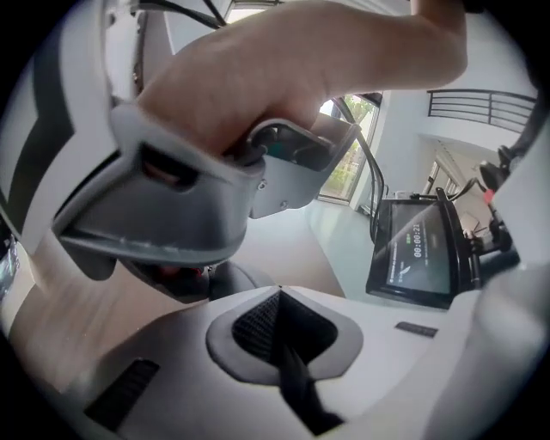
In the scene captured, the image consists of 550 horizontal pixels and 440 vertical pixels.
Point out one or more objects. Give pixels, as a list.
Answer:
- screen (412, 253)

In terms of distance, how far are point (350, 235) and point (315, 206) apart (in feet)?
3.28

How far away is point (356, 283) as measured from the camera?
44.33 inches

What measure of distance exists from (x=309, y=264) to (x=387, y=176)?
11.267 feet

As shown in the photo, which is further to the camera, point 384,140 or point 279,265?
point 384,140

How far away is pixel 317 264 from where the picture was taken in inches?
10.23

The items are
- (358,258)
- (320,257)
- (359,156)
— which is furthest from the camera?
(359,156)

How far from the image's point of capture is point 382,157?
2186mm

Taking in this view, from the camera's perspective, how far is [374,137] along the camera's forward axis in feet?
7.02

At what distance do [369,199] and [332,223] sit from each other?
1416 millimetres

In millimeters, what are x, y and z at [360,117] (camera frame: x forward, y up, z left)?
(2037, 2253, -1727)

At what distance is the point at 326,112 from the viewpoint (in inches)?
80.40

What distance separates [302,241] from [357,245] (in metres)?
1.77

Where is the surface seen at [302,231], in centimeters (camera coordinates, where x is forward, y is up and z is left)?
(35.8, -2.3, -6.5)

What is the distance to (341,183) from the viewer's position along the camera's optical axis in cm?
287.3

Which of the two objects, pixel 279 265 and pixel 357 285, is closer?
pixel 279 265

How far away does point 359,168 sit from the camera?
8.525 feet

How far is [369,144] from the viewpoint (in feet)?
7.49
